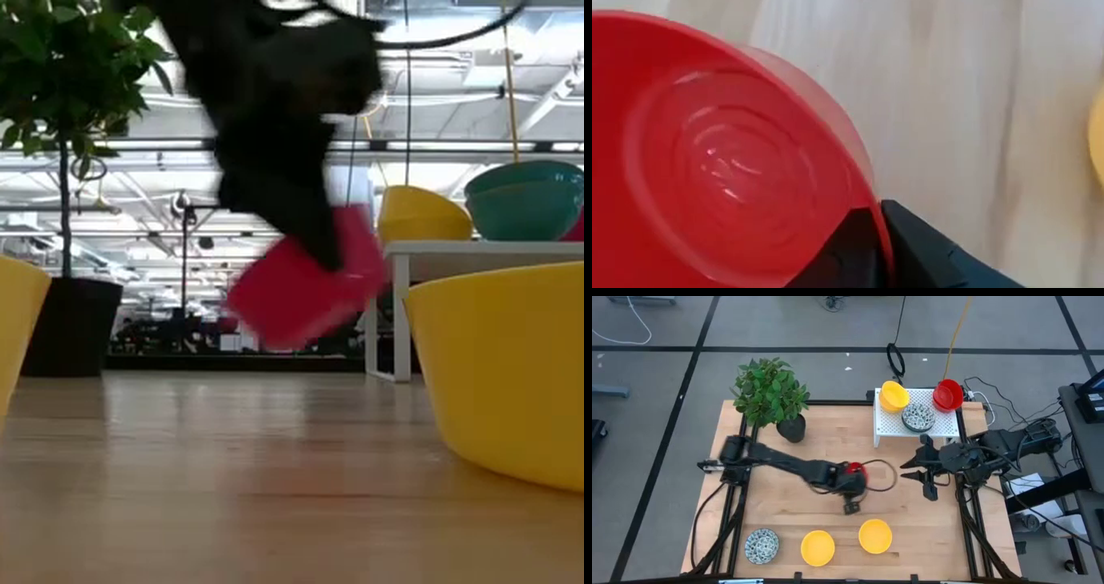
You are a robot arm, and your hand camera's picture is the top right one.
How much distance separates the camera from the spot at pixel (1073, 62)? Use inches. 7.8 in
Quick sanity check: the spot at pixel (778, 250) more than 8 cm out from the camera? yes
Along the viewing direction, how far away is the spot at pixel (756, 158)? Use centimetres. 12.5 cm
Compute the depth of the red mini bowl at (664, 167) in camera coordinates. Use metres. 0.128 m
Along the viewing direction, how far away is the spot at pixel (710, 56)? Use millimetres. 113 mm
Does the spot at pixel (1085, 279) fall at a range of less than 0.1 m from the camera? no
